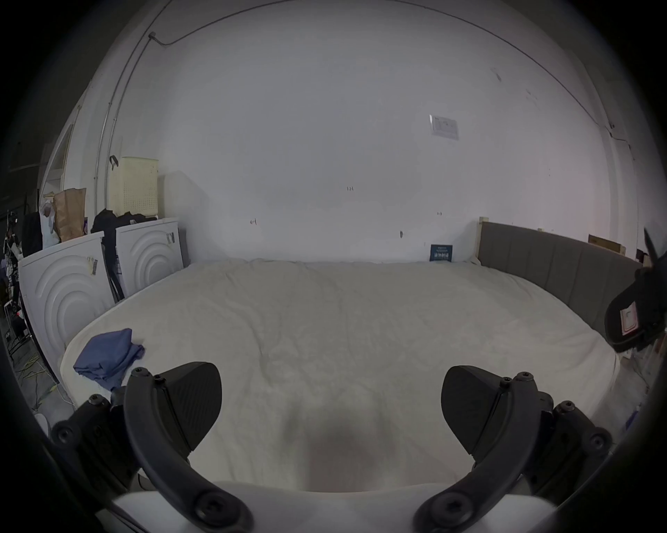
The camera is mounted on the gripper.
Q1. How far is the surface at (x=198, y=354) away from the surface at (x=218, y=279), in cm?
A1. 55.8 centimetres

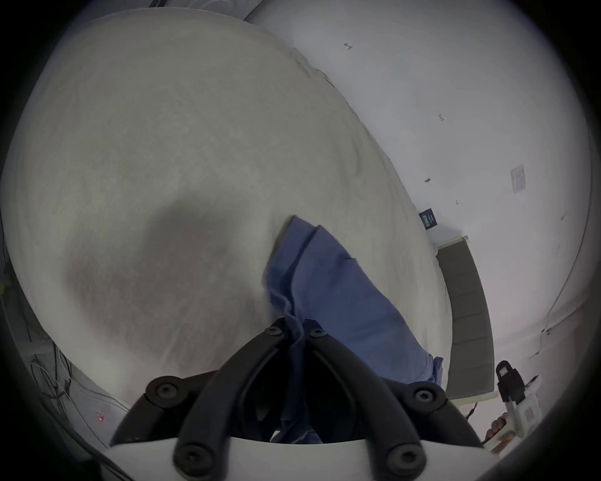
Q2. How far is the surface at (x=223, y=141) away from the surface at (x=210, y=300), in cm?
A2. 11.5 centimetres

